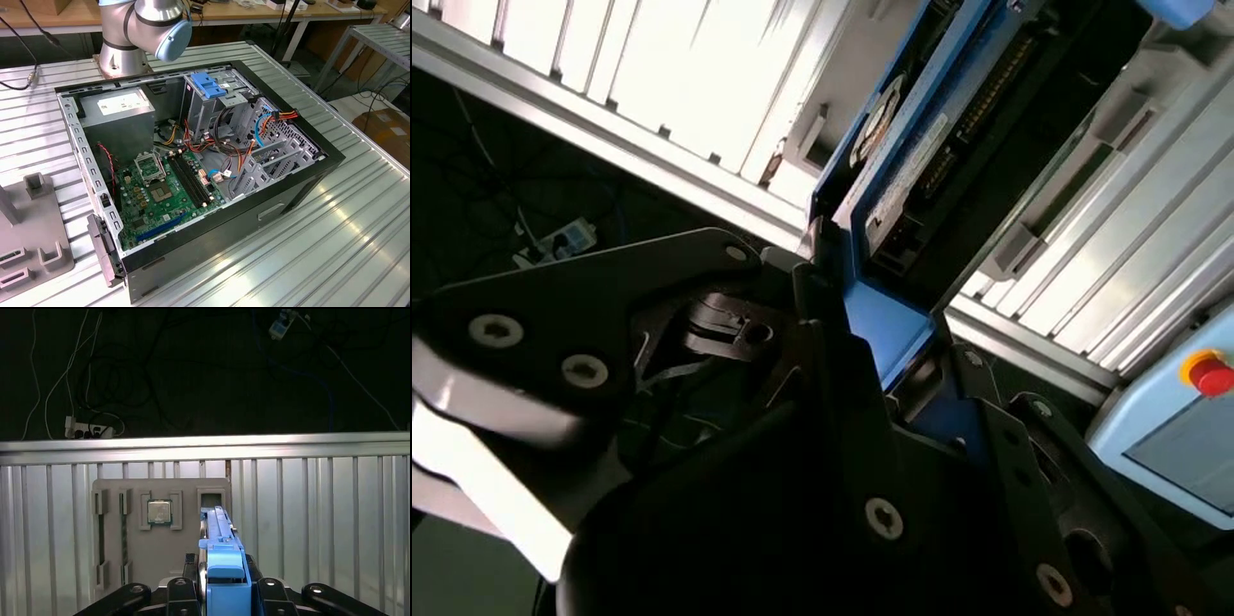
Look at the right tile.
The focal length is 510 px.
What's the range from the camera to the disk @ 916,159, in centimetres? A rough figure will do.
13 cm
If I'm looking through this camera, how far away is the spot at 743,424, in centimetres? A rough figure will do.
8 cm
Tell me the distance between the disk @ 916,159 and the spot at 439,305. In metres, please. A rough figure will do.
0.11 m
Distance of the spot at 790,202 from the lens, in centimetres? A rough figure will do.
39 cm
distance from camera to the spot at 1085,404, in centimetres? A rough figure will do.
49 cm
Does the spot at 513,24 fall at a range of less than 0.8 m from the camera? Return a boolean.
true
